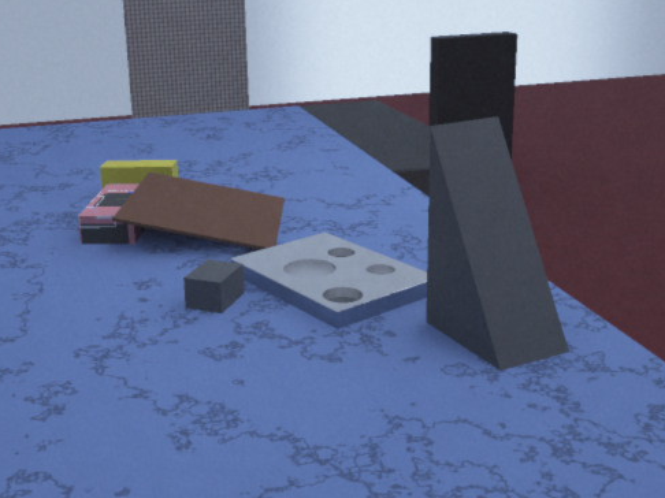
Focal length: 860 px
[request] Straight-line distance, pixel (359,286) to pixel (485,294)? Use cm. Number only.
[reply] 13.3
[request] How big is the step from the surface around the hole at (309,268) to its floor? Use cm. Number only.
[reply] 0.3
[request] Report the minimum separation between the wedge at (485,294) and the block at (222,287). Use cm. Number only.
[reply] 16.6
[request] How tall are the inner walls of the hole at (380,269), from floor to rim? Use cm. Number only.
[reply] 0.3
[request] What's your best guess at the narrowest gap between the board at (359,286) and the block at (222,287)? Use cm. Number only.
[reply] 1.7
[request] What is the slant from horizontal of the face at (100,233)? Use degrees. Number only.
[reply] 90
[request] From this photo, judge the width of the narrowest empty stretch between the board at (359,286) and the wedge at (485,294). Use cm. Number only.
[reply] 3.5
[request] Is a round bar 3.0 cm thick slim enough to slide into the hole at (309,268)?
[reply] yes
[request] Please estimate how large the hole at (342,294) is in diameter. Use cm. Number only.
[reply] 3.4
